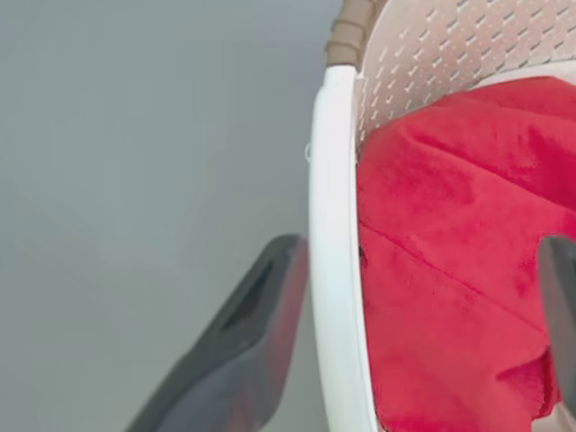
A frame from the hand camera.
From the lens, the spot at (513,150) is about 207 millimetres away.
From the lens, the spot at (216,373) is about 79 millimetres away.
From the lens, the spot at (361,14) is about 156 millimetres away.
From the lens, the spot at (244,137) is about 295 millimetres away.
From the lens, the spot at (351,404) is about 123 millimetres away.
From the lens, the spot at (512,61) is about 233 millimetres away.
